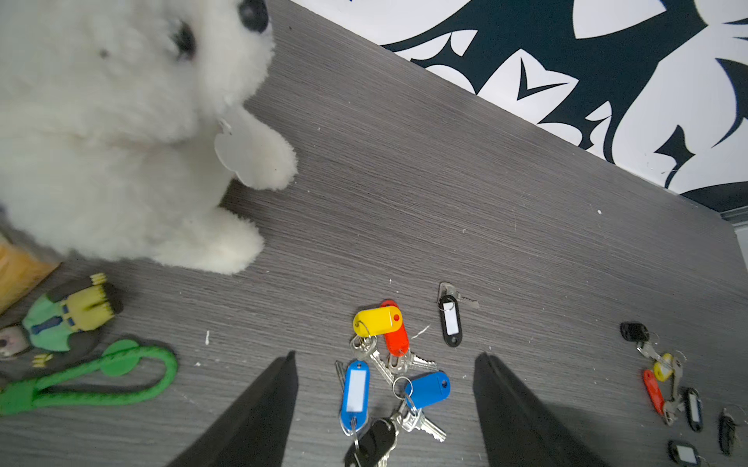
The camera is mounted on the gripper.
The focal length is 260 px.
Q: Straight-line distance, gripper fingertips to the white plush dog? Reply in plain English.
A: approx 5.1 inches
